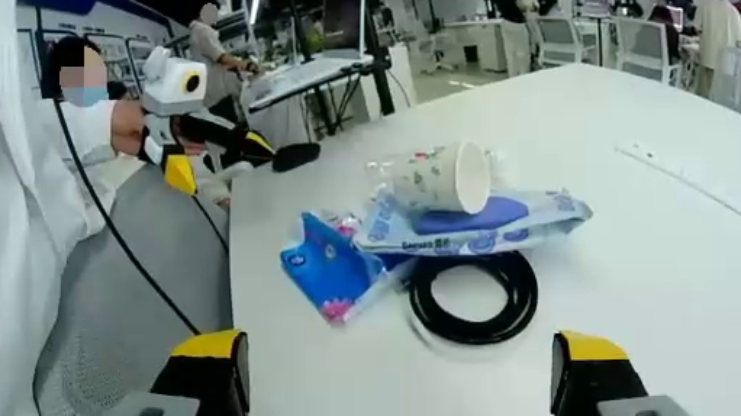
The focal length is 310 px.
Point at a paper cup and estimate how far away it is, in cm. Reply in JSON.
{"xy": [445, 179], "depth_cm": 27.1}
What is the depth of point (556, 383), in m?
0.080
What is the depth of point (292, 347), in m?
0.237
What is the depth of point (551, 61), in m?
2.522
